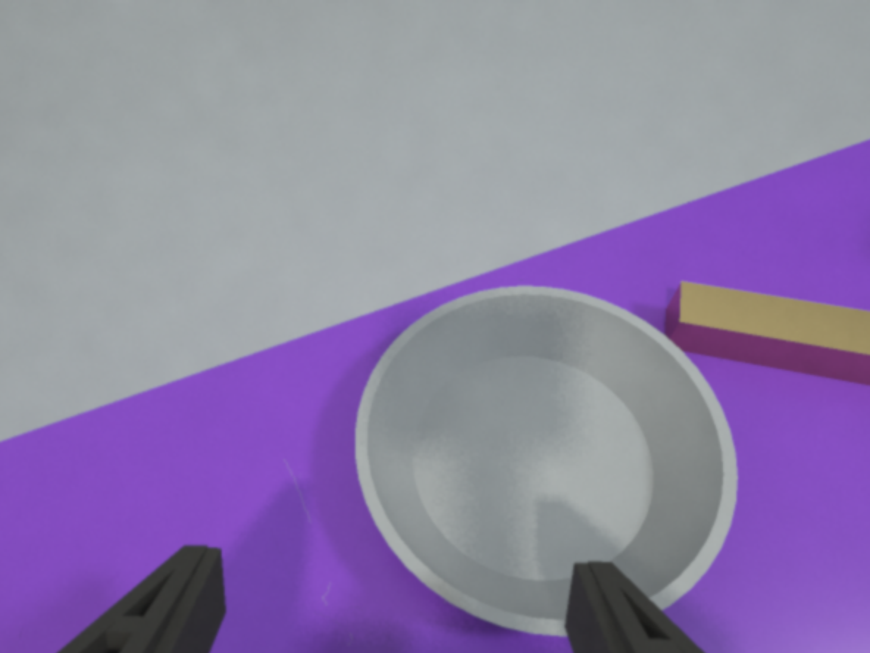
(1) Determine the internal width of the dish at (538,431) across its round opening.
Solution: 0.08 m
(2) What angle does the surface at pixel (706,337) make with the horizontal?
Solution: 90 deg
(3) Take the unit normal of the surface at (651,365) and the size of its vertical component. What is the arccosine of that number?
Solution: 58 deg
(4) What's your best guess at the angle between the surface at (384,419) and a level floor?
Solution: 58 deg
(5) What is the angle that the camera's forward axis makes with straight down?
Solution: 34 deg
